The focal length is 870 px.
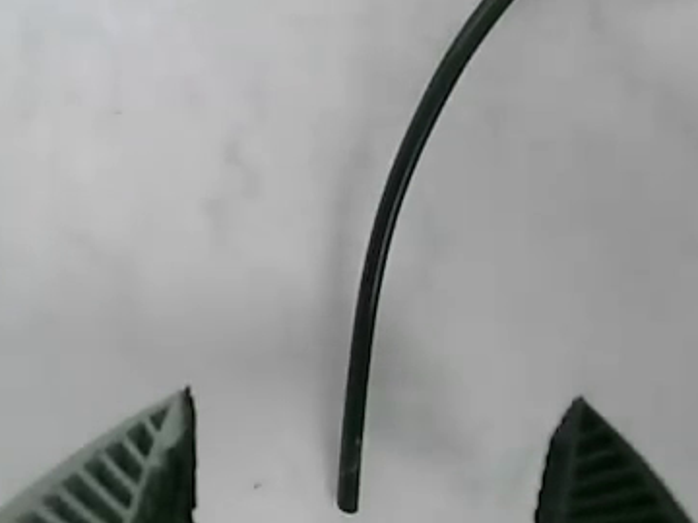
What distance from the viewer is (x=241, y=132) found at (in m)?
0.164

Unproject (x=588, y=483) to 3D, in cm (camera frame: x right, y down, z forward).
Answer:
(2.9, 2.7, 11.0)

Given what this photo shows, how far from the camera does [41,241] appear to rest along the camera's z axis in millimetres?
164

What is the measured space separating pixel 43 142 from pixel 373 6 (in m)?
0.068

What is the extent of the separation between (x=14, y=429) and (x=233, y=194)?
0.062m

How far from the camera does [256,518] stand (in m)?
0.158

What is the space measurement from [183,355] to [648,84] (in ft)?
0.318

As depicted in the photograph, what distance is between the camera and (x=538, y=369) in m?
0.161

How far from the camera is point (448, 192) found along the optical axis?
0.533 ft

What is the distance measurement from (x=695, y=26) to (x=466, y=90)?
4.1 centimetres

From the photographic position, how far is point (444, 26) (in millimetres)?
163

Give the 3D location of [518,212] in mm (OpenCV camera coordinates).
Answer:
(30, -9, 163)

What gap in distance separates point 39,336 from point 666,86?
12.3cm

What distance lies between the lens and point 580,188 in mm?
163

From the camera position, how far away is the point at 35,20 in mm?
165

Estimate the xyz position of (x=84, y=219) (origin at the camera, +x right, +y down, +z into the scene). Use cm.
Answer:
(-5.1, -0.8, 16.4)

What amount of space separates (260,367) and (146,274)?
0.092ft

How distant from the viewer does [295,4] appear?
0.165 m
